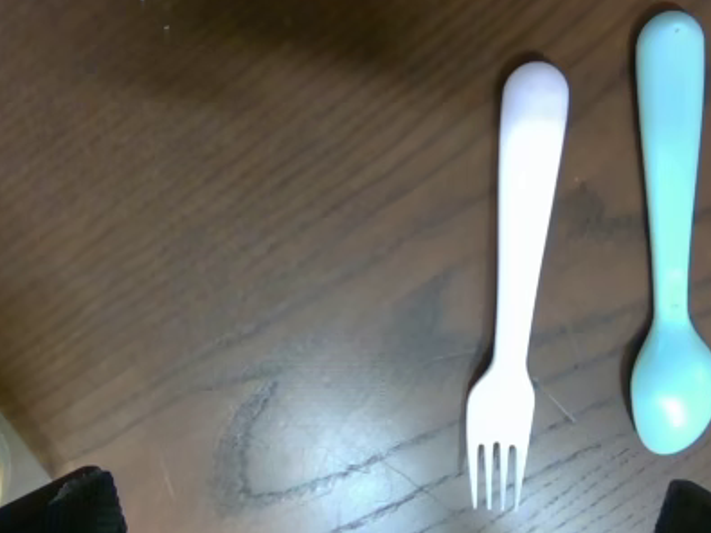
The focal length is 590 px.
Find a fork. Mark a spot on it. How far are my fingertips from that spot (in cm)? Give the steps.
Where the fingertips would meet: at (378, 523), depth ~ 9.5 cm
Fork: at (535, 96), depth ~ 18.9 cm
Forward = object depth - fingertip depth = 18.9 - 9.5 = 9.4 cm
Right of the fingertips ~ 5.1 cm
Down from the fingertips ~ -10.4 cm
Straight-line distance = sqrt(forward**2 + right**2 + down**2) = sqrt(9.4**2 + 5.1**2 + (-10.4)**2) = 14.9 cm
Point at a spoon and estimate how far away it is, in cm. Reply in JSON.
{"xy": [675, 386], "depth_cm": 21.1}
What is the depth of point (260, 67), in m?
0.19
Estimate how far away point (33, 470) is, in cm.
22.6
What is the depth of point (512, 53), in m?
0.19
